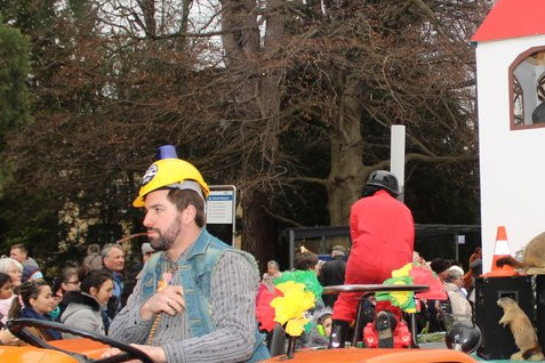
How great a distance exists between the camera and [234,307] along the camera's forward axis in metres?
3.37

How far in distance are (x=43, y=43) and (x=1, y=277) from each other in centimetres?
1540

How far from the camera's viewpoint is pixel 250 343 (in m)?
3.32

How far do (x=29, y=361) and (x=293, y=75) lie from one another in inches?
640

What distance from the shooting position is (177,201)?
11.6 feet

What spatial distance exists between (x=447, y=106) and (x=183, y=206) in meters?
14.9

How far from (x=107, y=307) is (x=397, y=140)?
344 centimetres

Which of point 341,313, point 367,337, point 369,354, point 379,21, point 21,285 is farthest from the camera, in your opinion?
point 379,21

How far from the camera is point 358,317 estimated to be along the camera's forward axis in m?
3.98

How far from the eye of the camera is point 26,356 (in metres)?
3.10

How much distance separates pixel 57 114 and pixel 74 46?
166 centimetres

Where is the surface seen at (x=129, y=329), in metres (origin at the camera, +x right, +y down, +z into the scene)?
(-0.51, 0.54, 3.62)

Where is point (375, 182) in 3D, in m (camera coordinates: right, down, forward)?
(0.66, 0.00, 6.19)

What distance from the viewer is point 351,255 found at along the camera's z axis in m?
6.22

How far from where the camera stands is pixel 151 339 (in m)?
3.53

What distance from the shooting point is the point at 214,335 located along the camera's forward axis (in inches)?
129

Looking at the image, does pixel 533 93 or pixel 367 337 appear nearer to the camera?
pixel 367 337

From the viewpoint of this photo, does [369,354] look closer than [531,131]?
Yes

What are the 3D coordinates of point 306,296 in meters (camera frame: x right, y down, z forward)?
(0.11, 0.38, 3.21)

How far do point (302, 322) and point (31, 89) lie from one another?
778 inches

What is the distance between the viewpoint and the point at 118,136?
1971 cm

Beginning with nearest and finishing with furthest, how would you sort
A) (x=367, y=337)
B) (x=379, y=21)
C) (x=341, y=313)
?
(x=367, y=337) → (x=341, y=313) → (x=379, y=21)

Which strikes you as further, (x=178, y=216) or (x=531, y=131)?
(x=531, y=131)
